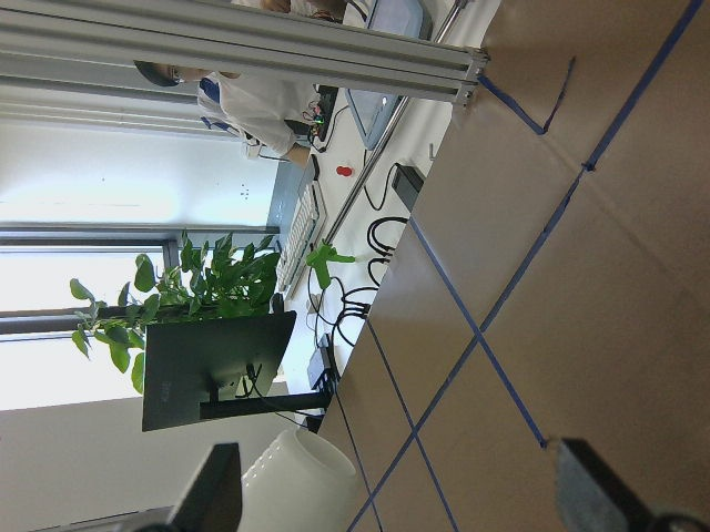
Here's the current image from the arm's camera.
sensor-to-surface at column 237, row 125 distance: 174.7 centimeters
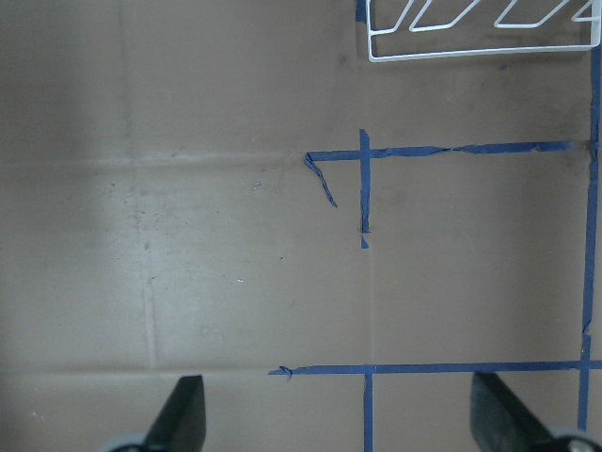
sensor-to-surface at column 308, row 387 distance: 50.0 centimeters
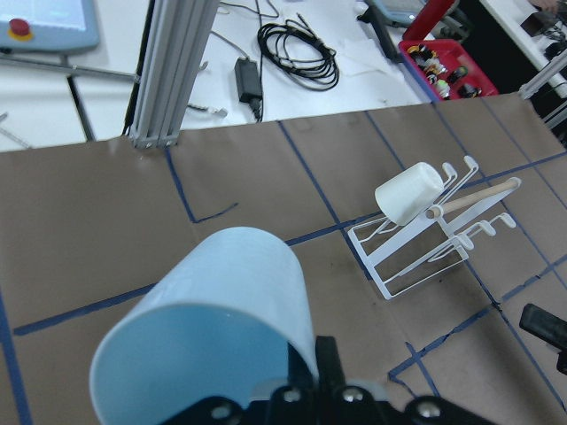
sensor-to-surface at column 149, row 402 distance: 16.5 centimeters
